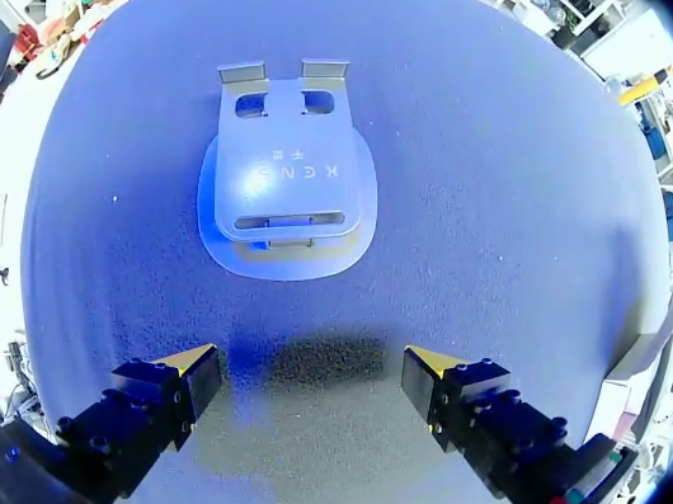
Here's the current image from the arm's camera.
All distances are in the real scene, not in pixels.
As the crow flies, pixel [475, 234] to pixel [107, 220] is 19.7 cm.
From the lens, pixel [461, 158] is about 13.5 cm away.
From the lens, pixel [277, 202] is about 9.9 cm away.
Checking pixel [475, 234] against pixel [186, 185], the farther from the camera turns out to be pixel [475, 234].
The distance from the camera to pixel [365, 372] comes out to 11.6 cm.
